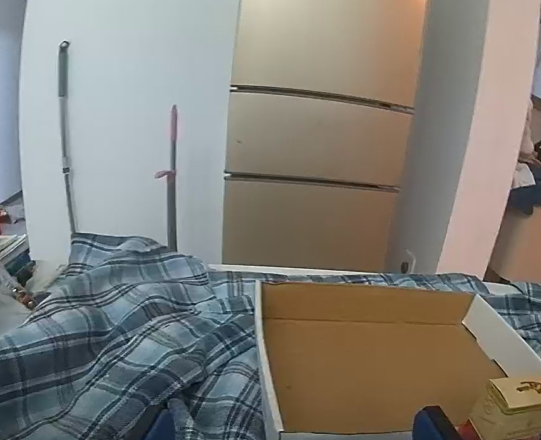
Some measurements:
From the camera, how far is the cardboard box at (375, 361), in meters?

roughly 0.305m

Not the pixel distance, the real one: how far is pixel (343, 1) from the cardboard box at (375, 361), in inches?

roughly 38.7in

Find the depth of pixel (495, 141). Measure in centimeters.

roughly 117.5cm

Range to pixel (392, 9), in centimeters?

roughly 95.2cm

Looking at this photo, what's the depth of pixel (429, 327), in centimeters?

roughly 36.6cm

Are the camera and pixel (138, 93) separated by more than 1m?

yes

